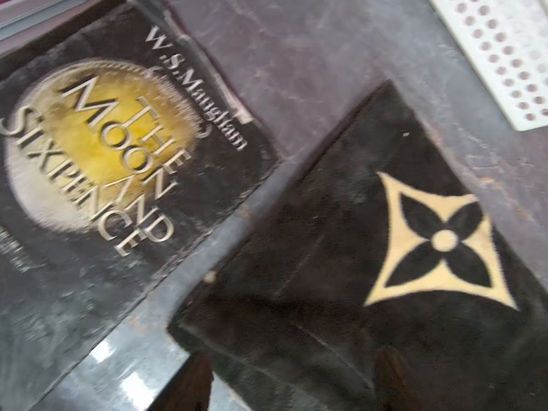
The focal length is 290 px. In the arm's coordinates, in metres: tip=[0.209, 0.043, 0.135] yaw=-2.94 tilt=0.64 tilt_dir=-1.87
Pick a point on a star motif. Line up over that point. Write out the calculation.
Star motif: at (442, 254)
Going straight down, the gripper lands at: (239, 288)
Offset right in the image ≈ 0.176 m
Offset up in the image ≈ 0.018 m
Image right, in the arm's axes = (cos(yaw), sin(yaw)) = (cos(-2.94), sin(-2.94)) = (-0.980, -0.200)
Image up, in the arm's axes = (-sin(yaw), cos(yaw)) = (0.200, -0.980)
Move = offset right × image right + offset up × image up = 0.176 × (-0.980, -0.200) + 0.018 × (0.200, -0.980) = (-0.169, -0.053) m
Goal = tip + move = (0.209, 0.043) + (-0.169, -0.053) = (0.040, -0.010) m
Distance to move = √((-0.169)² + (-0.053)²) = 0.177 m
Lined up before moving (within 0.02 m)? 0.177 ≥ 0.02, so no
